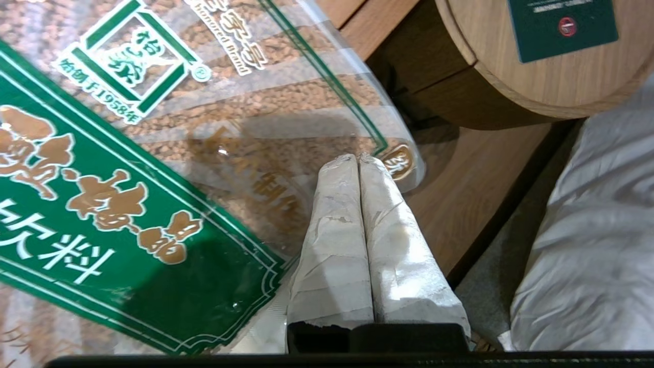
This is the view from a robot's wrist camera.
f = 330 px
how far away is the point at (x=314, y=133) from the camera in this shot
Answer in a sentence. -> It's 133 millimeters away.
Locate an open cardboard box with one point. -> I can't tell, because I don't see any open cardboard box.
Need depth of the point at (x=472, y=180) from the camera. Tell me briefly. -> Around 1035 millimeters.
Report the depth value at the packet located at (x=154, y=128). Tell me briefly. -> Looks like 112 millimeters.
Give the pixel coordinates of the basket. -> The camera can't see the basket from here.
